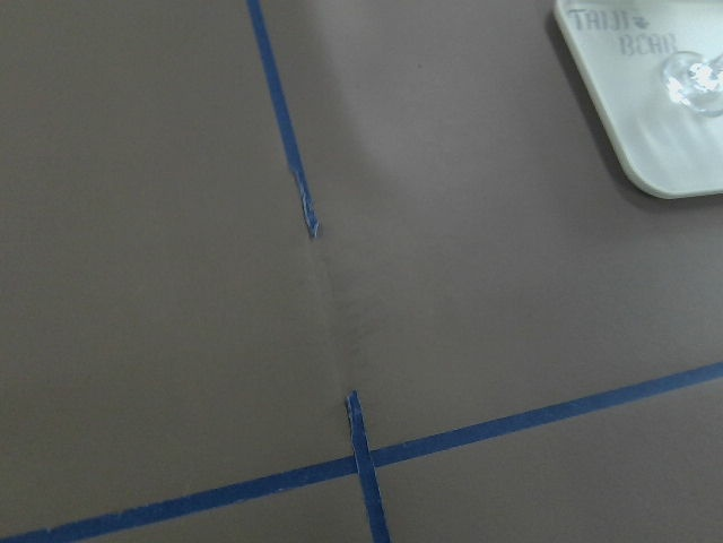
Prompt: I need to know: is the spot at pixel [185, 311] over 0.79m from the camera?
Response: No.

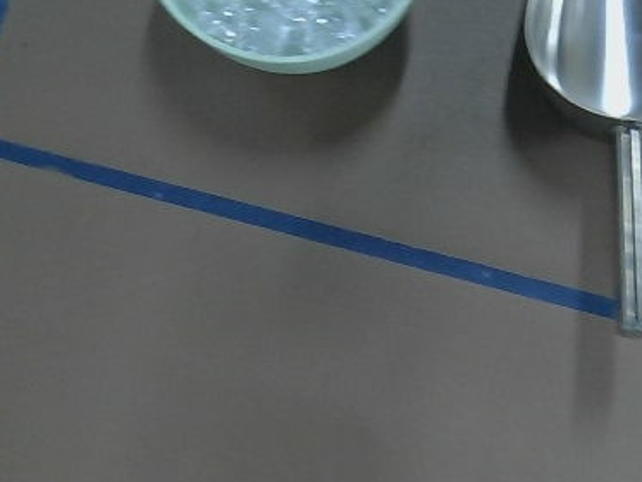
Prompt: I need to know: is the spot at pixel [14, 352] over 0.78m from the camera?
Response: No.

